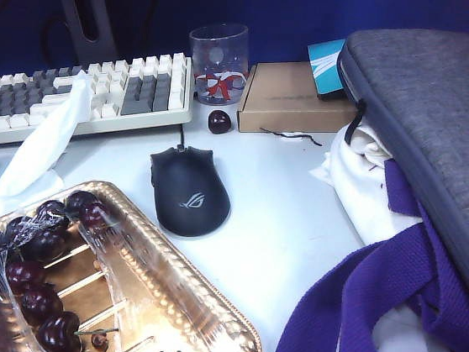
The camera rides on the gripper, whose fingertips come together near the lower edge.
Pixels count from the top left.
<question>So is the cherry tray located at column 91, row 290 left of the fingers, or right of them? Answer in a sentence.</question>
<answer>With respect to the fingers, the cherry tray located at column 91, row 290 is located on the left.</answer>
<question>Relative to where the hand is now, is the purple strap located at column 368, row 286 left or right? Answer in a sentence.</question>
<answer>To bring the tool in line with the purple strap located at column 368, row 286, nudge it right.</answer>
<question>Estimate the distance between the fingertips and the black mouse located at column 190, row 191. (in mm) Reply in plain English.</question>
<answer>Straight-line range from the fingertips to the black mouse located at column 190, row 191: 228 mm.</answer>
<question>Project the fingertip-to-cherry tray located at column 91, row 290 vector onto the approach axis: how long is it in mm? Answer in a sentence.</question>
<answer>Ignoring sideways offset, the cherry tray located at column 91, row 290 is ahead of the fingertips along the tool axis by 141 mm.</answer>
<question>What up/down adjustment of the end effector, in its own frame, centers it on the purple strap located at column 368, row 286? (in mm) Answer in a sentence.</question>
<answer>The up/down offset of the purple strap located at column 368, row 286 from the tool axis, in the gripper frame, is 71 mm down.</answer>
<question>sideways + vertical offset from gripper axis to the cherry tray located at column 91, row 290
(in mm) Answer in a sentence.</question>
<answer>To center the cherry tray located at column 91, row 290 on the tool axis, the gripper moves 77 mm left and 121 mm down.</answer>
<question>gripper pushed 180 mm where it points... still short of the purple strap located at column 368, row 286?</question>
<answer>no</answer>
